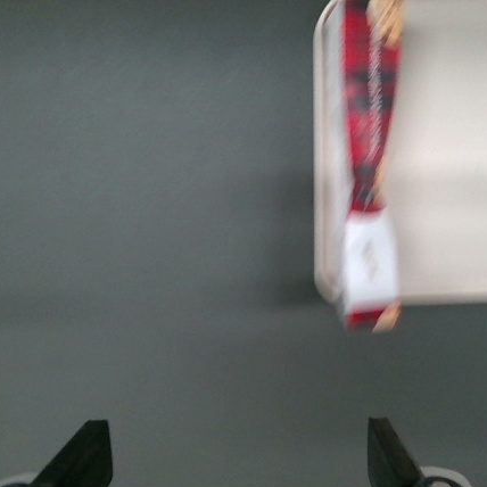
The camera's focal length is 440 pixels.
Q: Left or right: where is the box @ (365, 172) relative to the jaws?
A: Confirmed: right.
Q: How far does the hand have to reach forward to get level with the box @ (365, 172)? Roughly is fine.
A: 16 cm in the pointing direction.
Q: On the wrist camera, does the arm need to shift up or down to be pointed dead at the box @ (365, 172)?
A: Looks like up.
